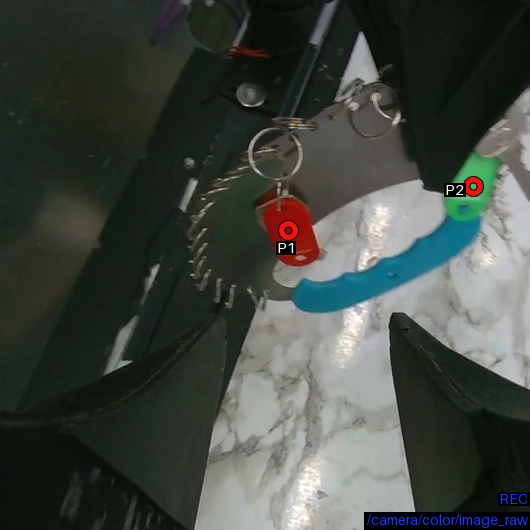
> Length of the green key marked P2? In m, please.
0.032 meters.
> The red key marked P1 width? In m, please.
0.022 meters.
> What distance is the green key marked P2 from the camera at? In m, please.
0.195 meters.
